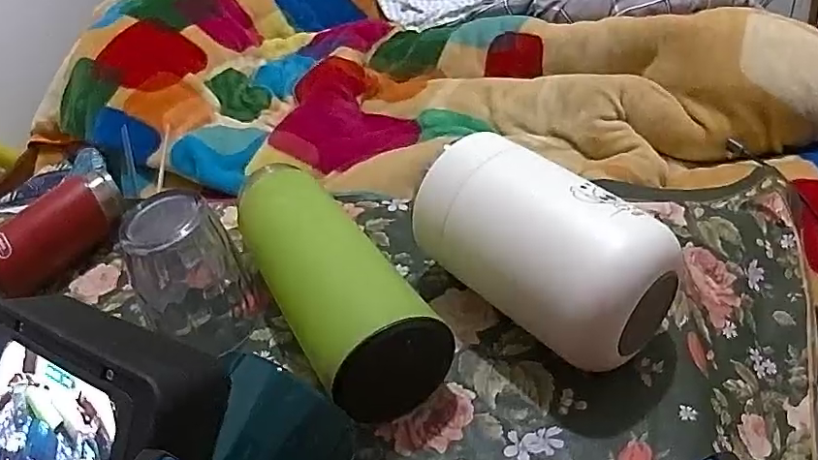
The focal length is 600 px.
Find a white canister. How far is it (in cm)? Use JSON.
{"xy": [577, 265], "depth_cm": 26.1}
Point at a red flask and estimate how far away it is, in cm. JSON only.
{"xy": [33, 248], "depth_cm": 37.6}
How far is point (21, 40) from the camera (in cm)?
132.6
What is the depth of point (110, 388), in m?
0.131
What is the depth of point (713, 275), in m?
0.386
